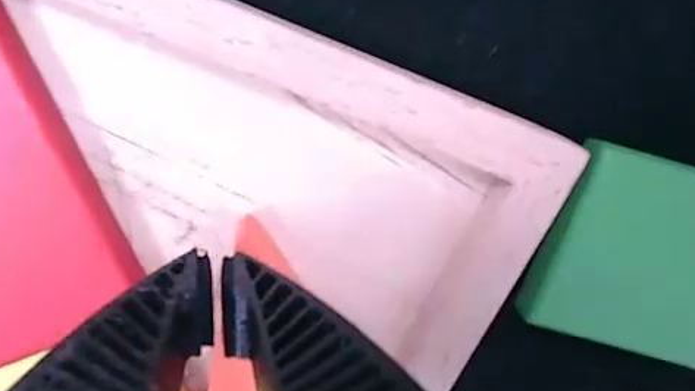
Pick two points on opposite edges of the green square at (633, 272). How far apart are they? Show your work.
True size ≈ 3.7 cm
Opposite edges: (613, 345), (666, 158)
Size in the image = √((666 - 613)² + (345 - 158)²) = 194 px
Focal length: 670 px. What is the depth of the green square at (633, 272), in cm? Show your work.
Depth = focal length · true size / size in the image = 670 · 3.7 / 194 = 12.8 cm
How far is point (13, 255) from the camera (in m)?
0.127
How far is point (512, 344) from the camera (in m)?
0.142
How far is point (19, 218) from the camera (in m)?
0.124
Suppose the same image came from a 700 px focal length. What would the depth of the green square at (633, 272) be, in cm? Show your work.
Depth = focal length · true size / size in the image = 700 · 3.7 / 194 = 13.4 cm
